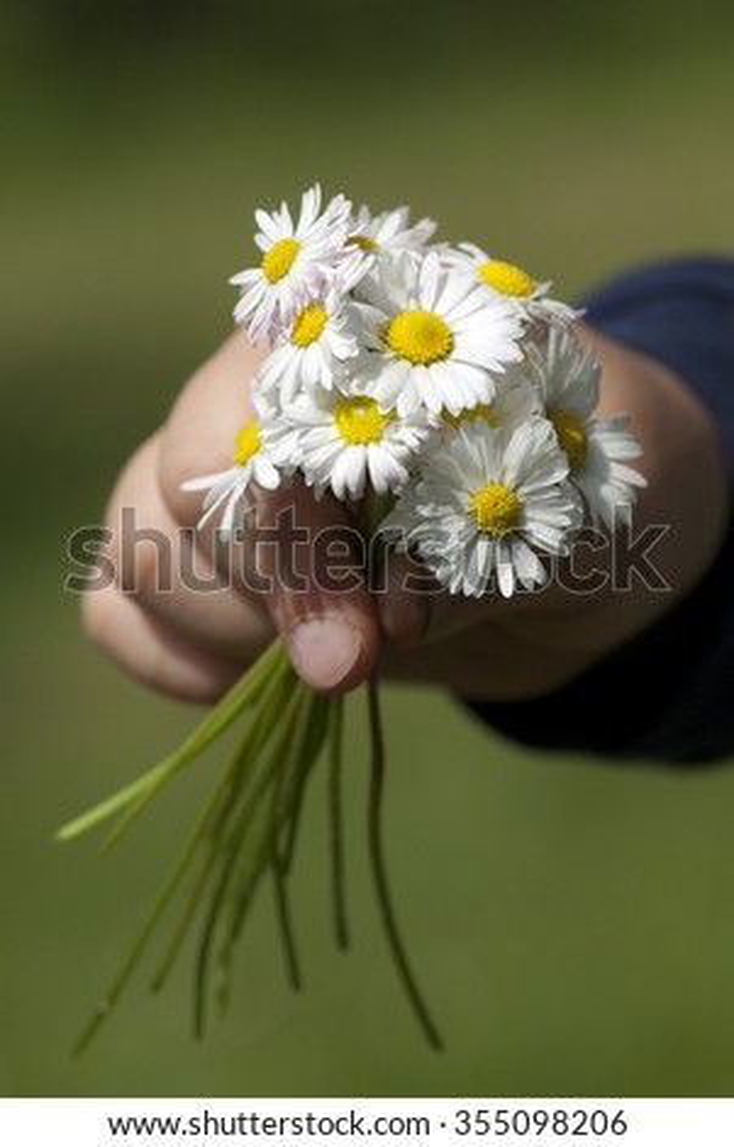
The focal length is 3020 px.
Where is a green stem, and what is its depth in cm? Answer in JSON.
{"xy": [381, 870], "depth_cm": 47.2}
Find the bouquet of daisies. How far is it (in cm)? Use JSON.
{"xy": [413, 479], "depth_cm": 41.5}
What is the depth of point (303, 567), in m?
0.442
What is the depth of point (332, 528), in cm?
43.7
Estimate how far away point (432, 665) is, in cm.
52.3
